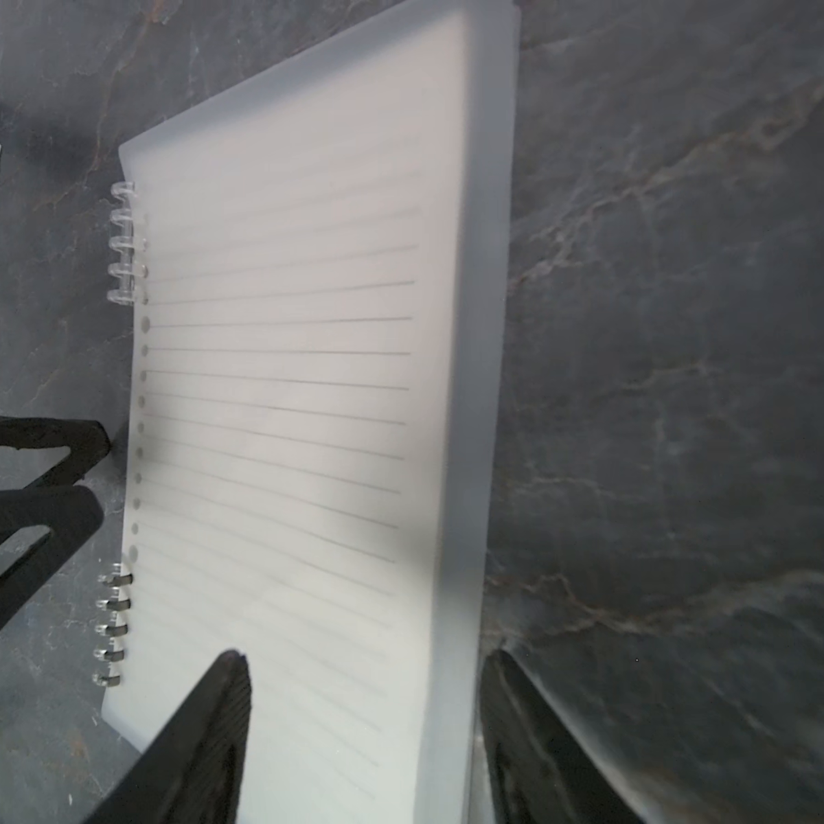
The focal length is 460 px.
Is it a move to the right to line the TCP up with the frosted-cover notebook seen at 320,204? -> Nope
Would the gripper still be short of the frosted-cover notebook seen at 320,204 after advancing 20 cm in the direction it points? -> Nope
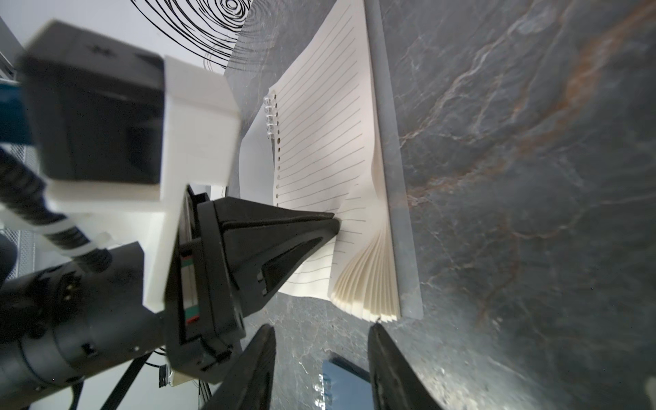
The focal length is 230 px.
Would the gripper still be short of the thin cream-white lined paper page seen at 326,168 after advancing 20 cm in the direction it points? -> Nope
